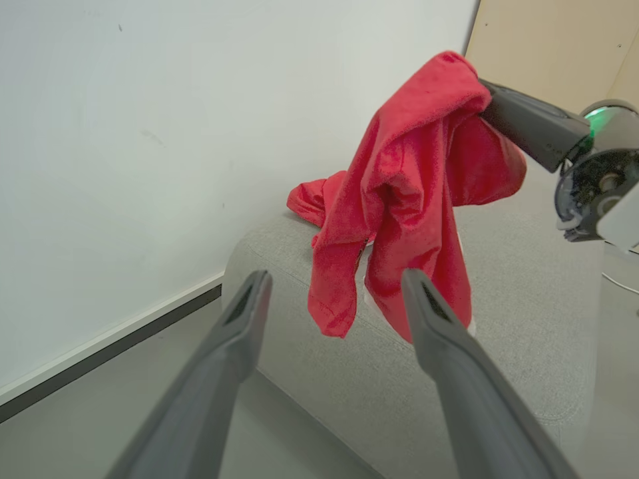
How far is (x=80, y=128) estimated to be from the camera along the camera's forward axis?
1.642ft

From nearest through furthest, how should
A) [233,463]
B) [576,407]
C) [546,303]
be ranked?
1. [576,407]
2. [546,303]
3. [233,463]

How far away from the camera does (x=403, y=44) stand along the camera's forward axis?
42.86 inches

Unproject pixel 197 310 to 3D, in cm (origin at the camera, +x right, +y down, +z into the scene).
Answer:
(-31.6, 18.5, 84.3)

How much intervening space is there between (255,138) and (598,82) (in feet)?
4.346

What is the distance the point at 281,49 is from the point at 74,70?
41.2cm

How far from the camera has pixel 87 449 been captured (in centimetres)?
53.9

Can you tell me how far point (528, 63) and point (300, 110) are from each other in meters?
1.071

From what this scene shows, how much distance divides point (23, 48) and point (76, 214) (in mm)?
241

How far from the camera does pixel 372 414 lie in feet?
1.370

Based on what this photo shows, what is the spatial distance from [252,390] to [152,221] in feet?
1.319

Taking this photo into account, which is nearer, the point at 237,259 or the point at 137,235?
the point at 237,259

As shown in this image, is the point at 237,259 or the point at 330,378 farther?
the point at 237,259

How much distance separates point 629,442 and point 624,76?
4.059 ft

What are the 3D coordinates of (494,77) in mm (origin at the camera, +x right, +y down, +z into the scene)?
(748, -692, 1369)

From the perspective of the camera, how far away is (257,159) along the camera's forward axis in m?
0.803

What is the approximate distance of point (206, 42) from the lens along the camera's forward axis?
1.962ft

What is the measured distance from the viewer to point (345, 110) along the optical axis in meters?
0.995

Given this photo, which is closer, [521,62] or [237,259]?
[237,259]

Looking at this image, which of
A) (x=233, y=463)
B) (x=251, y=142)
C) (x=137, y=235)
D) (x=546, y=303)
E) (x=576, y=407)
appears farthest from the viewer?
(x=251, y=142)

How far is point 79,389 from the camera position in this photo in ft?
2.065

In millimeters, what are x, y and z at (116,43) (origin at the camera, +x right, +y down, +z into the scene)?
(-304, -294, 493)

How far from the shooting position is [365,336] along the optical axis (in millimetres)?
413
